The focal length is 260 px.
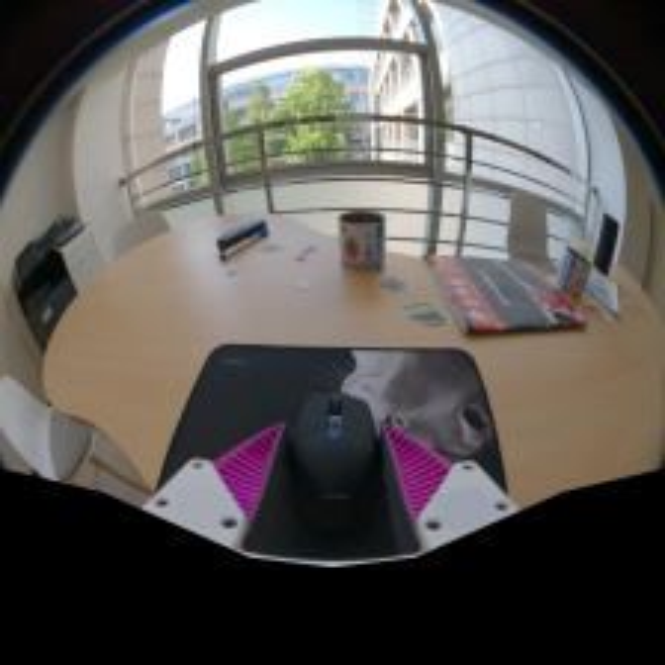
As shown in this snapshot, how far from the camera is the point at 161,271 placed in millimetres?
493

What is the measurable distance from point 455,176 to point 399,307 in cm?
158.5

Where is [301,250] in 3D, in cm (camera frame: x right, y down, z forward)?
(-6.1, -15.5, 48.2)

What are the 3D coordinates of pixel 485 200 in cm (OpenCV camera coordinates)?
(104.3, -89.8, 137.8)

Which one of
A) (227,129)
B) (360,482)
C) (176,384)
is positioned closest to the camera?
(360,482)

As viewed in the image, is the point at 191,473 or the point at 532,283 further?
the point at 532,283

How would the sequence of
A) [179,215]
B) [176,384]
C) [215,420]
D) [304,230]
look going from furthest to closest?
[179,215] → [304,230] → [176,384] → [215,420]

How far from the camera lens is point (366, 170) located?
1.438 meters

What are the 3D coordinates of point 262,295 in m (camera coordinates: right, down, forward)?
(-0.104, -0.054, 0.372)

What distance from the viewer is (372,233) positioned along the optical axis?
0.359 meters

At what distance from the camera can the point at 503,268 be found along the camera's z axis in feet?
1.326

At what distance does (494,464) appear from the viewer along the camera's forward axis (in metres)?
0.165

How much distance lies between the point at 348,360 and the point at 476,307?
0.197 meters

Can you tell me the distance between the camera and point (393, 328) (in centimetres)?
30.3

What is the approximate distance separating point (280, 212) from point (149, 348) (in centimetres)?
158.2

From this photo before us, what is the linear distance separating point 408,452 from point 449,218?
1.803 m

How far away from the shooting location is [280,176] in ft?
4.865

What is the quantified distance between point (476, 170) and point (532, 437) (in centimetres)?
177.9

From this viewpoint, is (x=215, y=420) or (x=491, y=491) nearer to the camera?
(x=491, y=491)

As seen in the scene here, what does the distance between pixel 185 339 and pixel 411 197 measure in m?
1.662

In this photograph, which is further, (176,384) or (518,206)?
(518,206)

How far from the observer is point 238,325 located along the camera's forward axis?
1.064ft

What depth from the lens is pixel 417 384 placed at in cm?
23.7
